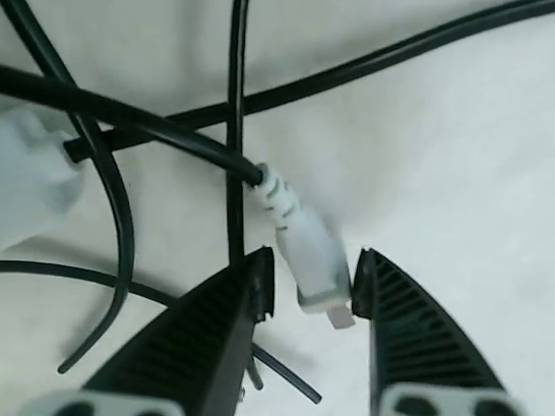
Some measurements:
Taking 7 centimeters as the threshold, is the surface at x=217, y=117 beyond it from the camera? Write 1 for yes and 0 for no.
1
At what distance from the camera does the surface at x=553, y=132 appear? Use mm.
121 millimeters
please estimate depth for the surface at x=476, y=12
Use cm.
10.8 centimeters
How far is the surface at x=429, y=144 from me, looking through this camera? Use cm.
12.3 centimeters
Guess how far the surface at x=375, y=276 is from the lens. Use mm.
114 millimeters
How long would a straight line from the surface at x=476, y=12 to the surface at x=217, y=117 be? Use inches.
2.7 inches
